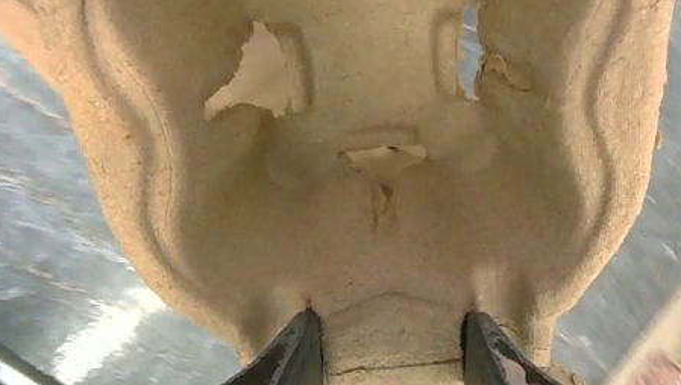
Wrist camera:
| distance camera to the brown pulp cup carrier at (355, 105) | 15.6 centimeters |
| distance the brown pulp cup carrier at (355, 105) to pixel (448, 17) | 2.9 centimeters |
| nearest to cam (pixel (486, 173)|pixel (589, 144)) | pixel (589, 144) |
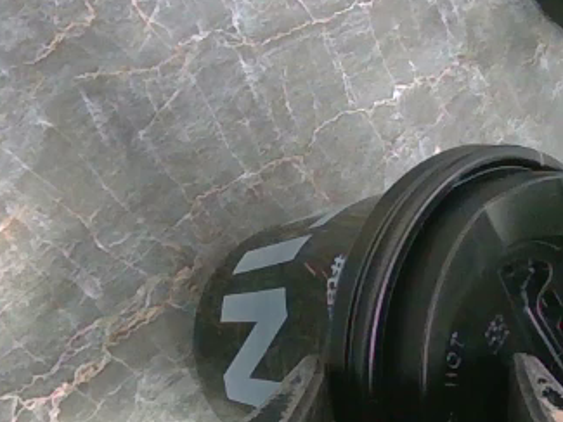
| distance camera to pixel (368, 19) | 25.7 centimeters |
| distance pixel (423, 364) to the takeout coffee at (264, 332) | 5.6 centimeters |
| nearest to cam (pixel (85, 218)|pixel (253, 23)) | pixel (85, 218) |
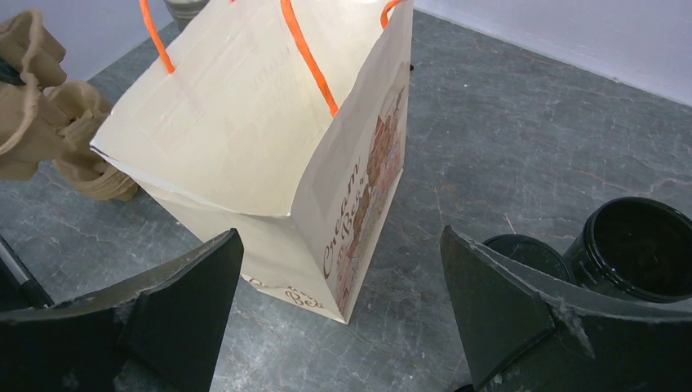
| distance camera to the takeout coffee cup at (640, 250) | 33.8 centimeters |
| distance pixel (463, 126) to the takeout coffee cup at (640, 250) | 24.9 centimeters |
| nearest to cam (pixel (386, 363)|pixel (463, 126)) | pixel (386, 363) |
